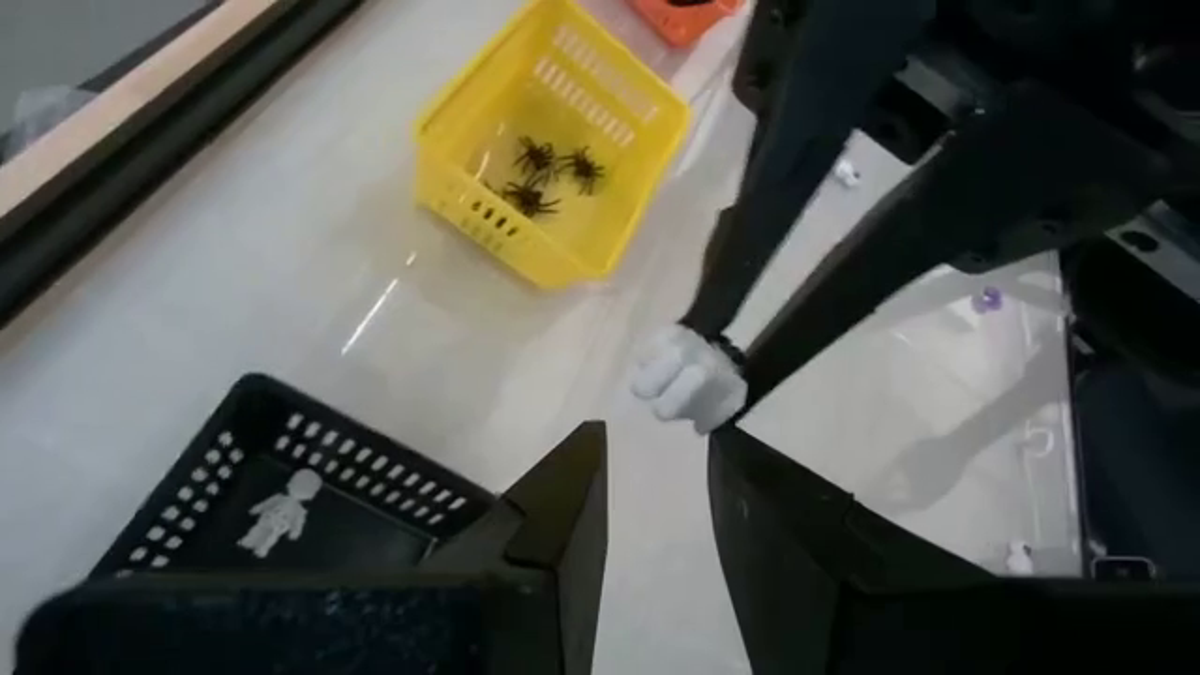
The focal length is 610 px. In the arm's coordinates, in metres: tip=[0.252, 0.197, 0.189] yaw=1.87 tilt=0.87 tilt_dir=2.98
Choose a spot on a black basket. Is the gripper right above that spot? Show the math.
Black basket: pixel (394, 503)
Where the gripper would land: (427, 540)
Error right in the image ≈ -0.018 m
Error up in the image ≈ 0.013 m
Image right, in the arm's axes = (cos(yaw), sin(yaw)) = (cos(1.87), sin(1.87)) = (-0.295, 0.956)
Image up, in the arm's axes = (-sin(yaw), cos(yaw)) = (-0.956, -0.295)
Move = error right × image right + error up × image up = -0.018 × (-0.295, 0.956) + 0.013 × (-0.956, -0.295) = (-0.007, -0.021) m
New position = tip + move = (0.252, 0.197) + (-0.007, -0.021) = (0.245, 0.176) m
Length of the move = √((-0.007)² + (-0.021)²) = 0.022 m
Lined up (within 0.02 m)? 0.022 ≥ 0.02, so no
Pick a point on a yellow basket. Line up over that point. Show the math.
Yellow basket: pixel (555, 87)
Where the gripper would land: (427, 540)
Error right in the image ≈ 0.046 m
Error up in the image ≈ 0.274 m
Image right, in the arm's axes = (cos(yaw), sin(yaw)) = (cos(1.87), sin(1.87)) = (-0.295, 0.956)
Image up, in the arm's axes = (-sin(yaw), cos(yaw)) = (-0.956, -0.295)
Move = error right × image right + error up × image up = 0.046 × (-0.295, 0.956) + 0.274 × (-0.956, -0.295) = (-0.276, -0.037) m
New position = tip + move = (0.252, 0.197) + (-0.276, -0.037) = (-0.024, 0.160) m
Length of the move = √((-0.276)² + (-0.037)²) = 0.278 m
Lined up before the move (within 0.02 m)? 0.278 ≥ 0.02, so no
